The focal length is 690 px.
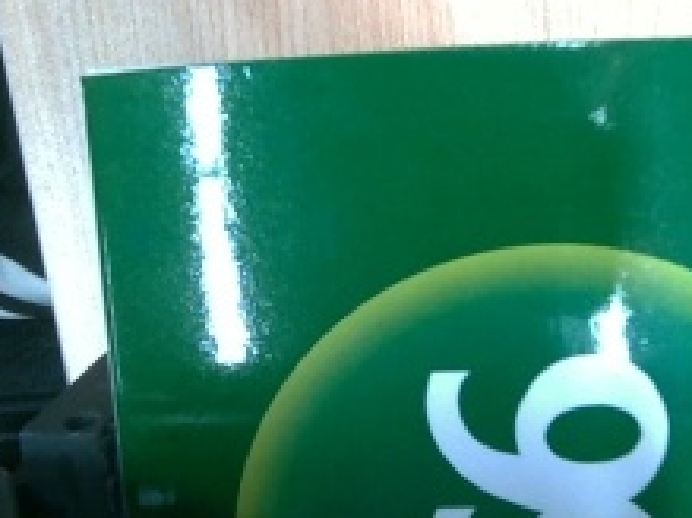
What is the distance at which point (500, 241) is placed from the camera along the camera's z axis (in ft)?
0.20

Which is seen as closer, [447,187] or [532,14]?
[447,187]

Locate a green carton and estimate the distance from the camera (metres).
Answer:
[535, 364], 0.060 metres

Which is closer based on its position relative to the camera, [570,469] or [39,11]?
[570,469]

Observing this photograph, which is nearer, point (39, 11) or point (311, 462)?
point (311, 462)

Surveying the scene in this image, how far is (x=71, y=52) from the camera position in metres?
0.14

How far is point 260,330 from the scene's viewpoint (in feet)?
0.21

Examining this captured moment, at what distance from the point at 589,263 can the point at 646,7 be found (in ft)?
0.30

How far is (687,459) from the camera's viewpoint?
2.33 inches

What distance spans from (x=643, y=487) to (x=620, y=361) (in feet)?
0.04

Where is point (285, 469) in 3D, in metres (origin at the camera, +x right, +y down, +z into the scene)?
(-0.005, 0.020, 0.066)

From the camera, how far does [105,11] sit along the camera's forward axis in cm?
13.9

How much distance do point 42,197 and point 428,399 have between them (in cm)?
10.7

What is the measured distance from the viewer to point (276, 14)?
5.31 inches

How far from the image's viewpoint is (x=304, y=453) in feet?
0.21

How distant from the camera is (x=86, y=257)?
14.3 centimetres

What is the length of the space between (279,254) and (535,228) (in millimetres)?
23

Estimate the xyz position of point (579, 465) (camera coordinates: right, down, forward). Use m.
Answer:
(0.022, 0.019, 0.061)
